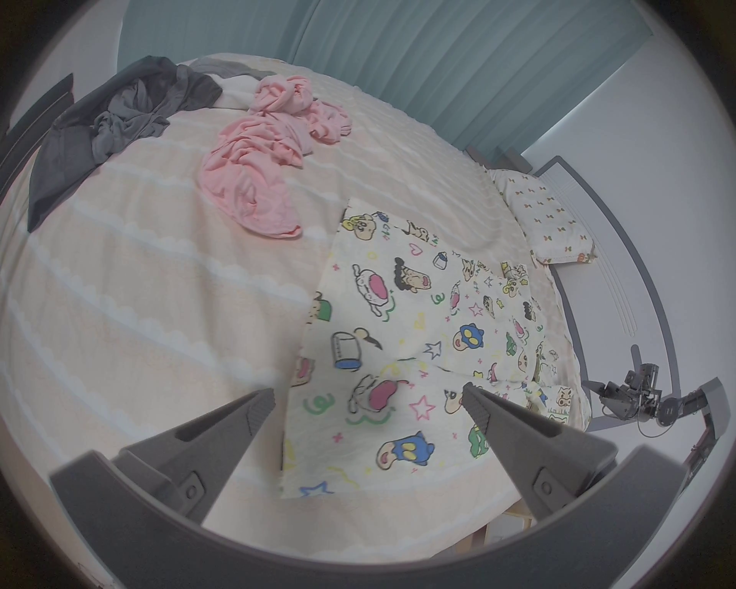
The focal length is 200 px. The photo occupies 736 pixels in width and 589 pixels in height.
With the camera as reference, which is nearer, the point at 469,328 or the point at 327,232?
the point at 327,232

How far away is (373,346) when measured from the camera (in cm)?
18.7

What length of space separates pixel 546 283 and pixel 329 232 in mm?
896

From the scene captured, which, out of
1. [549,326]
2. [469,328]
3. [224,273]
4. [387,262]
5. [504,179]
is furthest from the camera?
[504,179]

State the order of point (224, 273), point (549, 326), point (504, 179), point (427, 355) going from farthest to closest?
point (504, 179) → point (549, 326) → point (427, 355) → point (224, 273)

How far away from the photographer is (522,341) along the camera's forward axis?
0.349m

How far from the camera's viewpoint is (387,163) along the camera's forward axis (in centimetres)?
37.4

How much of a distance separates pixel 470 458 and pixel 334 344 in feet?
0.688

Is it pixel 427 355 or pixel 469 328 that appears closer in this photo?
pixel 427 355

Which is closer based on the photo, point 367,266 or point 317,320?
point 317,320

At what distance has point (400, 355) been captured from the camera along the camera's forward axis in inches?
7.79

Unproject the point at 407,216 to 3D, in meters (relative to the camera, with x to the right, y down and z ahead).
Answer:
(0.067, -0.131, 0.315)

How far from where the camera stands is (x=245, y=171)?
0.560 feet

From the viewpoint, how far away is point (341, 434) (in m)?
0.131

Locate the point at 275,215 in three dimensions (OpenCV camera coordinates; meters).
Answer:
(-0.100, -0.087, 0.197)

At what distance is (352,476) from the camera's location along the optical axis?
12.0 centimetres

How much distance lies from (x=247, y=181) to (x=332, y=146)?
0.742 ft

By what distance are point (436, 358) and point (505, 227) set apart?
0.660 meters

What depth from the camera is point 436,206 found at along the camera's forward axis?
0.381 m

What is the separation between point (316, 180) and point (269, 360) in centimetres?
24.7

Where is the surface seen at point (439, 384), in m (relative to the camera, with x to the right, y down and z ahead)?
(0.074, 0.092, 0.187)

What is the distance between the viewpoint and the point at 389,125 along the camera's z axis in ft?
1.782

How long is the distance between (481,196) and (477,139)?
1.023 meters
